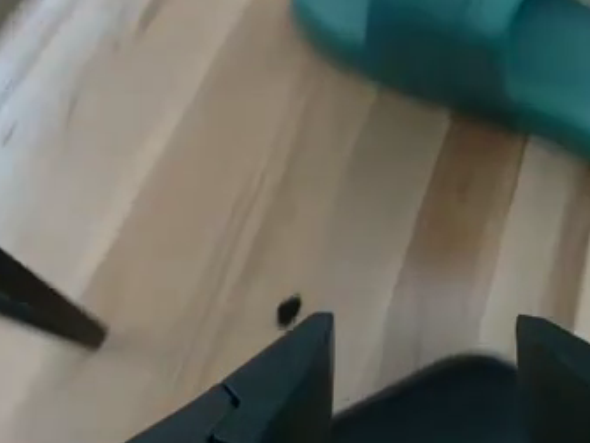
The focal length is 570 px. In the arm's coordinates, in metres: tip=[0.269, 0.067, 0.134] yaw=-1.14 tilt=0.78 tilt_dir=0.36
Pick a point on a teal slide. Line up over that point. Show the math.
Teal slide: pixel (438, 9)
Spot straight below the gripper: (384, 428)
Error right in the picture ≈ 0.025 m
Error up in the picture ≈ 0.198 m
Picture right, in the arm's axes = (cos(yaw), sin(yaw)) = (cos(-1.14), sin(-1.14)) = (0.418, -0.909)
Picture up, in the arm's axes = (-sin(yaw), cos(yaw)) = (0.909, 0.418)
Move = error right × picture right + error up × picture up = 0.025 × (0.418, -0.909) + 0.198 × (0.909, 0.418) = (0.190, 0.060) m
Goal = tip + move = (0.269, 0.067) + (0.190, 0.060) = (0.459, 0.127) m
Length of the move = √(0.190² + 0.060²) = 0.199 m
Lined up before moving (within 0.02 m)? 0.199 ≥ 0.02, so no
